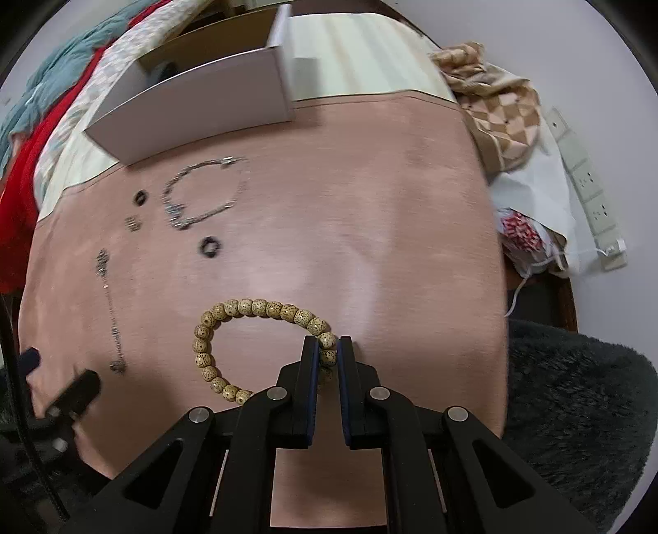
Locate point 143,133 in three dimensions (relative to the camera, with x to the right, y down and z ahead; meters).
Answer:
(-0.165, -0.131, 0.154)

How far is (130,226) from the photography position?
16.1 centimetres

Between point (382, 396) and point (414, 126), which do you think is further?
point (414, 126)

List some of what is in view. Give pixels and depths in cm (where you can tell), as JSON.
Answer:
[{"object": "dark fuzzy cushion", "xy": [576, 390]}, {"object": "tan beaded bracelet", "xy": [230, 336]}, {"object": "checked cloth", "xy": [506, 119], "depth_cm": 42.5}, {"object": "pink cloth", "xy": [370, 246], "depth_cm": 14.6}, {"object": "white power strip", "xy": [588, 189]}]

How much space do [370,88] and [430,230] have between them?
14.6 centimetres

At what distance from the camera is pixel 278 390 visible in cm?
7.7

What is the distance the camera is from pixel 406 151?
0.160m

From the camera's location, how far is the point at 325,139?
6.49 inches

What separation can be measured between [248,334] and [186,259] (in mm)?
67

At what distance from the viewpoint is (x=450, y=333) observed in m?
0.132

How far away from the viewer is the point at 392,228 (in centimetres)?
14.8

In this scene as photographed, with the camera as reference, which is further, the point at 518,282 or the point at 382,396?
the point at 518,282

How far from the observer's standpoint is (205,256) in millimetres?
151

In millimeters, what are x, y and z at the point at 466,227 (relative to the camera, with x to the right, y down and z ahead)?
(91, -34, 146)

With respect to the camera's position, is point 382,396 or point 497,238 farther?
point 497,238

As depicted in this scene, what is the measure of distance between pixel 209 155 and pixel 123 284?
4.84 inches

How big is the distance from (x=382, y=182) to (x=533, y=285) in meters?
0.652

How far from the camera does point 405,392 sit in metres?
0.127
